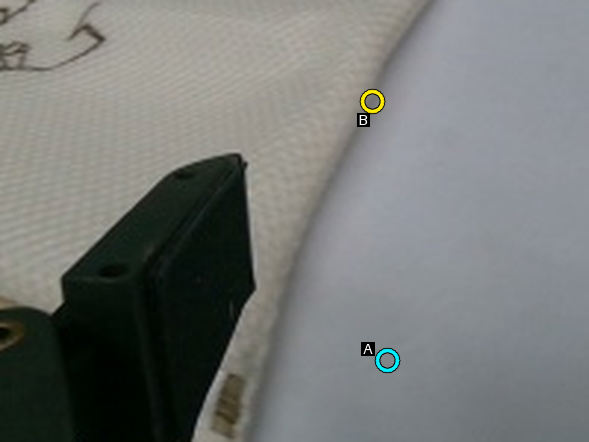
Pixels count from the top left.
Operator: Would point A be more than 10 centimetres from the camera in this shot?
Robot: Yep
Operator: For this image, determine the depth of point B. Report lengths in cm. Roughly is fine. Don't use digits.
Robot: Twenty-two centimetres
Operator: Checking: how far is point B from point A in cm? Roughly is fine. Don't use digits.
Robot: Nine centimetres
